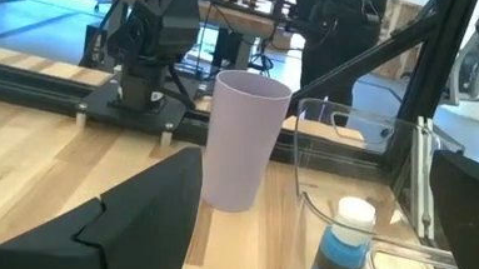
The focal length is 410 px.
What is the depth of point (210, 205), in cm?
41.5
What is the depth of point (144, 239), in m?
0.071
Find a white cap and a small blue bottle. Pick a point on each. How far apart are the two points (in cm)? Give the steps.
White cap: pixel (355, 215), depth ≈ 27.0 cm
Small blue bottle: pixel (344, 248), depth ≈ 26.9 cm
Gap across the image ≈ 2.3 cm
Depth gap = 27.0 - 26.9 = 0.1 cm
Total distance = sqrt(gap across the image^2 + depth gap^2) = sqrt(2.3^2 + 0.1^2) = 2.3 cm
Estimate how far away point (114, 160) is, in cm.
44.7
